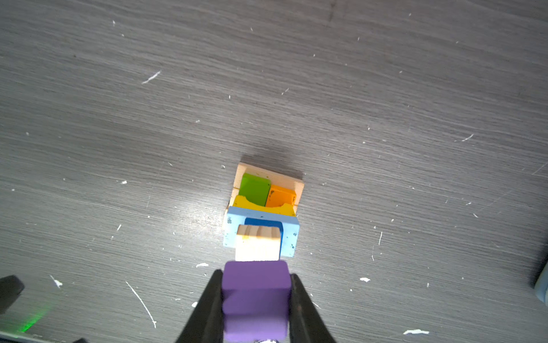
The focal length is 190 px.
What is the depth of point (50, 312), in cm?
27.6
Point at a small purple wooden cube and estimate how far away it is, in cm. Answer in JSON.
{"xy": [255, 287], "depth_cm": 7.5}
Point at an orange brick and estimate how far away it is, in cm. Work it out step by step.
Position in the image: (282, 195)
Endpoints: (268, 195), (294, 201)
Size in the image = √((294 - 268)² + (201 - 195)²) = 27 px
Physical size ≈ 2.8 cm
Distance = focal length · physical size / size in the image = 190 · 2.8 / 27 = 19.7 cm
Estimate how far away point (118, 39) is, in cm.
19.4
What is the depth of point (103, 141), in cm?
21.7
